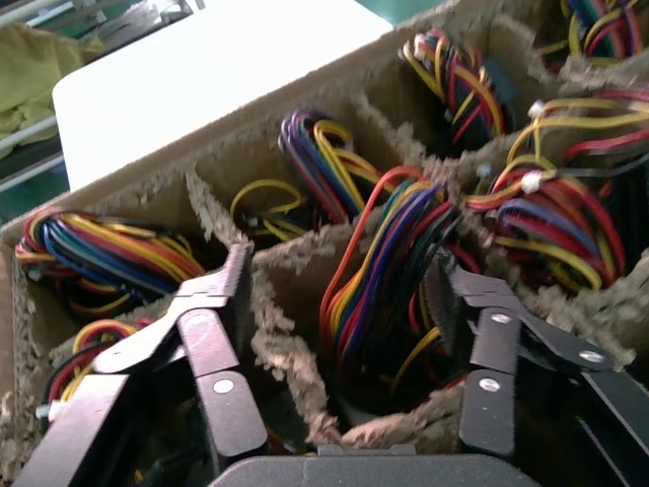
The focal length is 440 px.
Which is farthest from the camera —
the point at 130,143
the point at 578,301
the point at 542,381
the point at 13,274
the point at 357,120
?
the point at 130,143

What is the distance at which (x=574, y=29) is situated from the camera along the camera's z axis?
0.798 feet

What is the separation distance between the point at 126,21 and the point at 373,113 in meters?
1.798

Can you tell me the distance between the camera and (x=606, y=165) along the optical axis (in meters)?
0.184

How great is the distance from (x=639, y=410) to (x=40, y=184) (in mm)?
2301

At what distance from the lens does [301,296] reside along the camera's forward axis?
202 mm

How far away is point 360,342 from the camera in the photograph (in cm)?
17.1

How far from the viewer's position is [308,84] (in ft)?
0.783

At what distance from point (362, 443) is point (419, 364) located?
0.184 feet

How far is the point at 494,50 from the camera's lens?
25.8 cm

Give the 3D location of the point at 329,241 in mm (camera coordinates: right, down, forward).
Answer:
(2, -1, 195)

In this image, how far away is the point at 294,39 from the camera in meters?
0.776

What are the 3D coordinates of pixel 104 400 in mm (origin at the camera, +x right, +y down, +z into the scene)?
(-44, 31, 86)

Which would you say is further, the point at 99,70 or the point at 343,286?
the point at 99,70

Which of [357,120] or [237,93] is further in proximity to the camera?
[237,93]

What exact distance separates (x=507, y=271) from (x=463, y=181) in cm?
5.1

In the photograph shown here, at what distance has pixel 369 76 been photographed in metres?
0.246

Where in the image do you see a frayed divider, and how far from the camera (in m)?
(277, 336), 0.176 m
